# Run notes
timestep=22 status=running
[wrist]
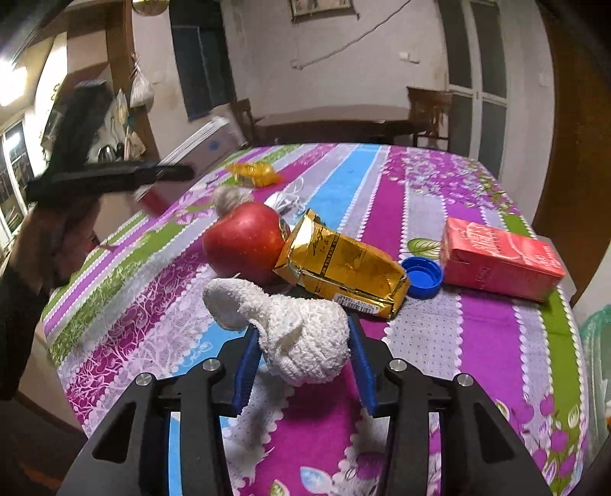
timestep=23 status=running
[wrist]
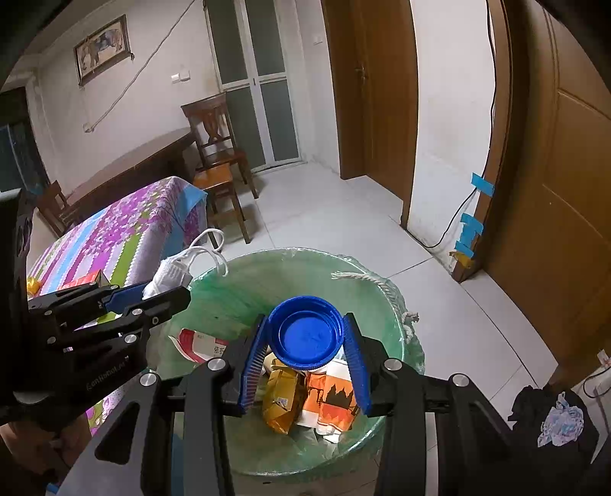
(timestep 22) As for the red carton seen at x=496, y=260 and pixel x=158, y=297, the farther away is pixel x=158, y=297.
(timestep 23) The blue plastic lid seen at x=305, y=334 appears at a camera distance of 12.0cm.
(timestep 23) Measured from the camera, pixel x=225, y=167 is 137.2cm away.
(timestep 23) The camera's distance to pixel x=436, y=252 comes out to 115.5cm.
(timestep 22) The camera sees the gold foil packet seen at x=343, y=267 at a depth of 16.5cm.
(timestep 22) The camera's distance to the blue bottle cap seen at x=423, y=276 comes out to 18.8cm.
